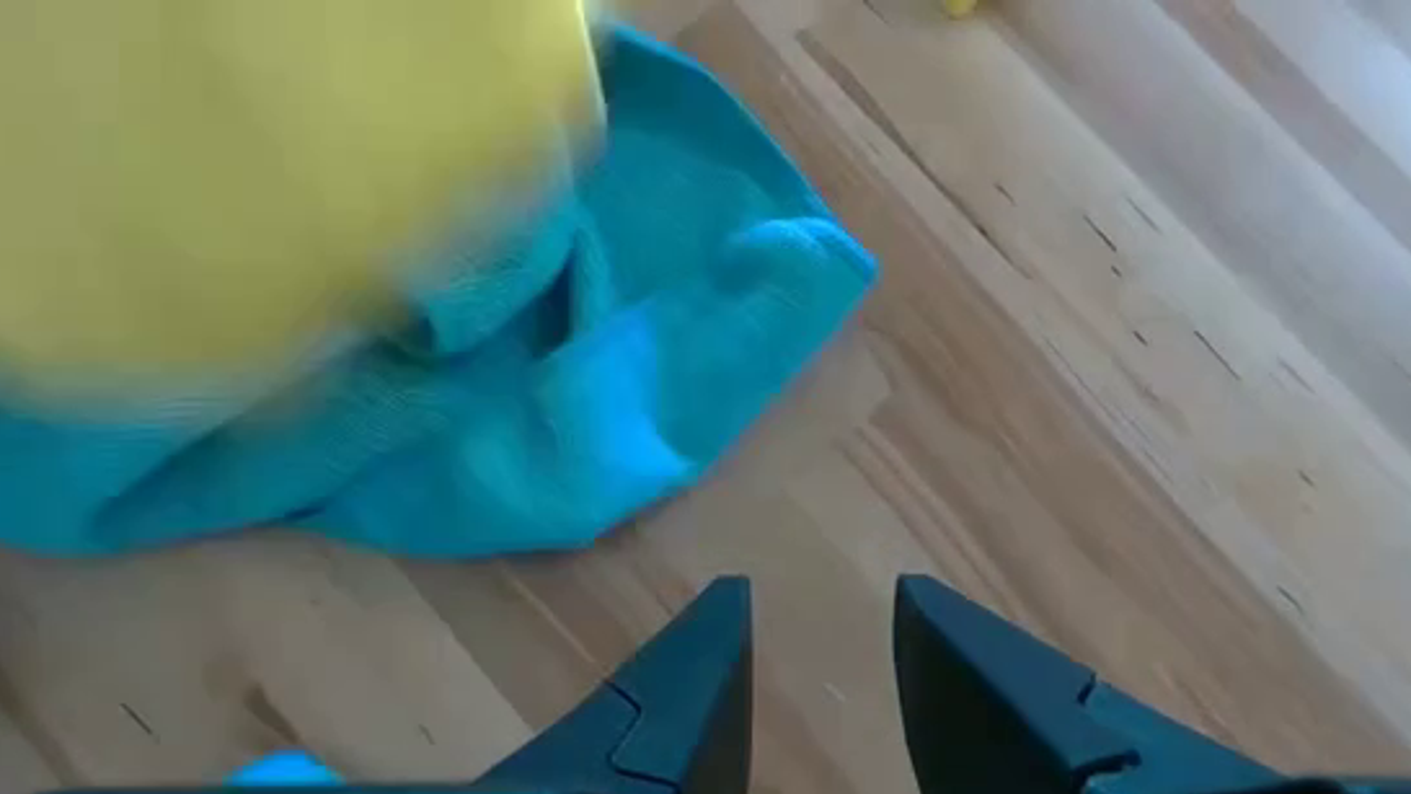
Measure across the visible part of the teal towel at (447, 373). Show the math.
True size ≈ 19.2 cm
Edges: (136, 548), (799, 176)
Size in pixels = sqrt((799 - 136)^2 + (548 - 176)^2) = 760 px
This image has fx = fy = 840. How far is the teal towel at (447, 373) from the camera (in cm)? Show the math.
Distance from the camera = focal length * true size / size in pixels = 840 * 19.2 / 760 = 21.2 cm
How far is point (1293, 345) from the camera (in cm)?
22.9
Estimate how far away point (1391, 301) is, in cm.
23.2
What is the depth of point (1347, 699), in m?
0.21
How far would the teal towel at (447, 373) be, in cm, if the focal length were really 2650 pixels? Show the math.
Distance from the camera = focal length * true size / size in pixels = 2650 * 19.2 / 760 = 66.9 cm
